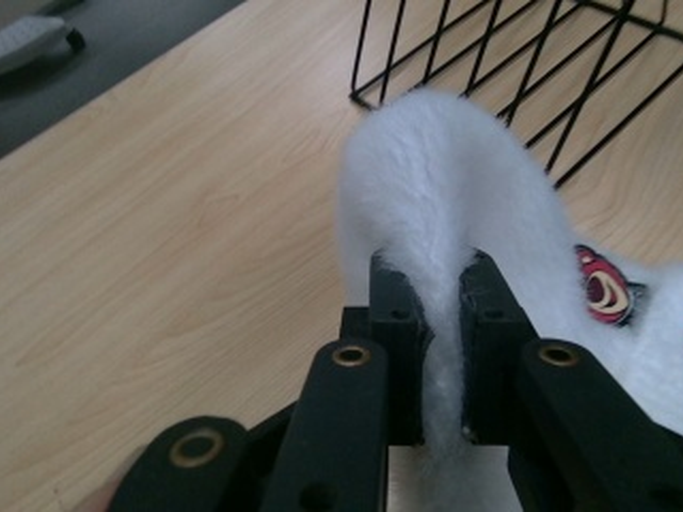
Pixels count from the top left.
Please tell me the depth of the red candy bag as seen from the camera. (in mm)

The camera can't see the red candy bag from here.

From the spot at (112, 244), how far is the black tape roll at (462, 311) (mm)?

I can't see the black tape roll here.

